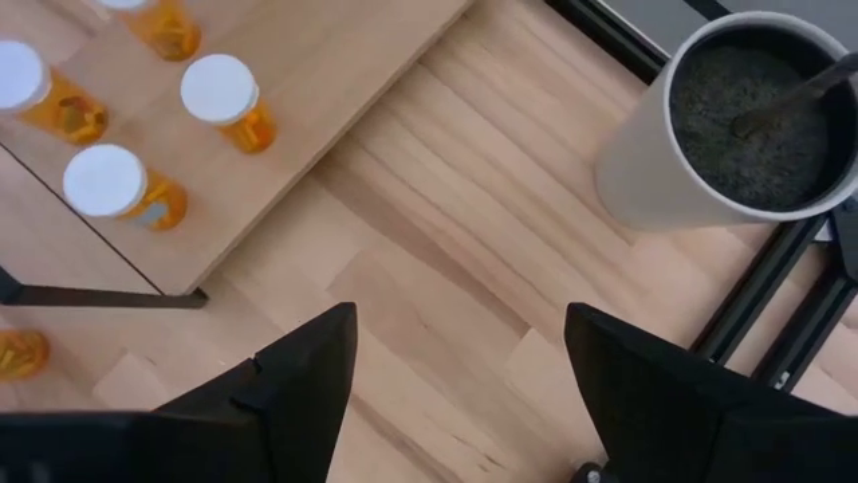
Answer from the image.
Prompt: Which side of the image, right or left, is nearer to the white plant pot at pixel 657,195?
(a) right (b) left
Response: a

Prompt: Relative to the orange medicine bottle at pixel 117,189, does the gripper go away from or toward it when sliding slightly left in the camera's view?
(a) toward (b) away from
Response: a

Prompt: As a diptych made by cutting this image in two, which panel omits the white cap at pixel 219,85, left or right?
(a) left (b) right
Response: b

